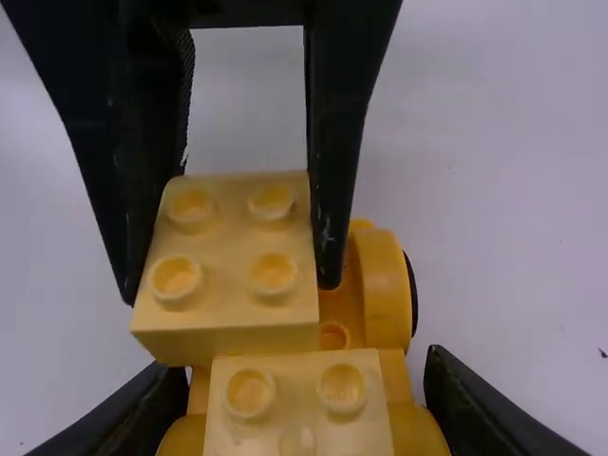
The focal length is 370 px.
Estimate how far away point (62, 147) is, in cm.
17.4
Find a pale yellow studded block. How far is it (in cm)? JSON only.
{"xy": [298, 409], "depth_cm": 6.4}
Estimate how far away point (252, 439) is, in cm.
6.2
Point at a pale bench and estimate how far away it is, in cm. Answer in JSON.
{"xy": [514, 237], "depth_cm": 13.8}
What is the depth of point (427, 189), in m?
0.154
